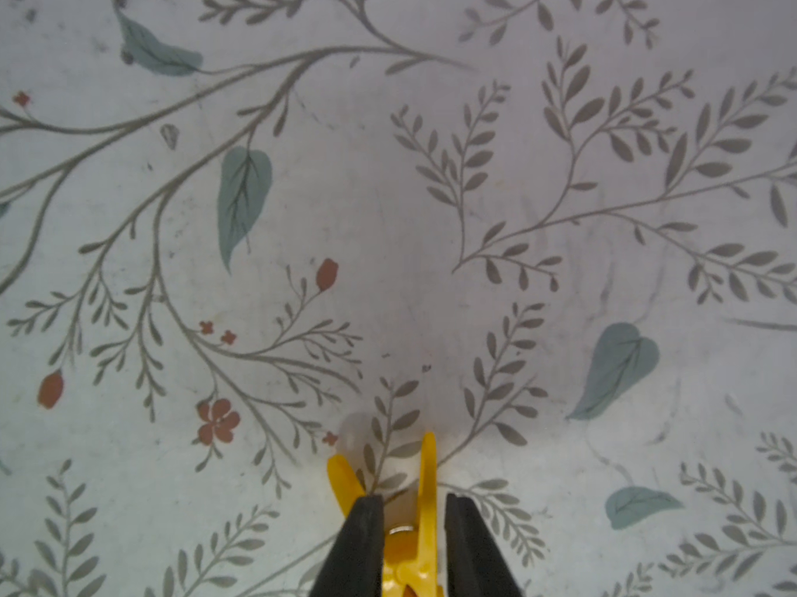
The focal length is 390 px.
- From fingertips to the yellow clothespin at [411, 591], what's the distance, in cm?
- 2.4 cm.
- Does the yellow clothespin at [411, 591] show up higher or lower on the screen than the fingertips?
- Lower.
